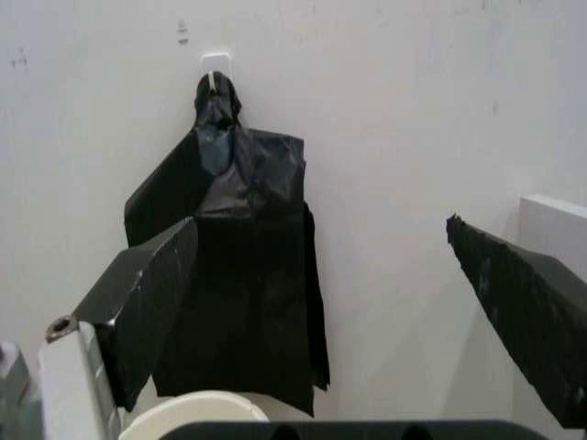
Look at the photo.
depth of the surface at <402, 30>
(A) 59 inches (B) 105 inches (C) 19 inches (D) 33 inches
C
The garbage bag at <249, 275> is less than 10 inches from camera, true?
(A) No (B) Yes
A
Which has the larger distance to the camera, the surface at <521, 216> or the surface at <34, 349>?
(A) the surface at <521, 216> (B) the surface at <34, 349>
B
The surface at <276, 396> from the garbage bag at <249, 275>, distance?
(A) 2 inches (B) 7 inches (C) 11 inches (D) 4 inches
B
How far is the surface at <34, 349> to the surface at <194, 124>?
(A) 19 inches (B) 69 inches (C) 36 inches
A
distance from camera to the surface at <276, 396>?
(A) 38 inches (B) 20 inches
B
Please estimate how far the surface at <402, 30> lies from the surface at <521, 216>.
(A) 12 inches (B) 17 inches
A
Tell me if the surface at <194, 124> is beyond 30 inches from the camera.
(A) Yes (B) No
B
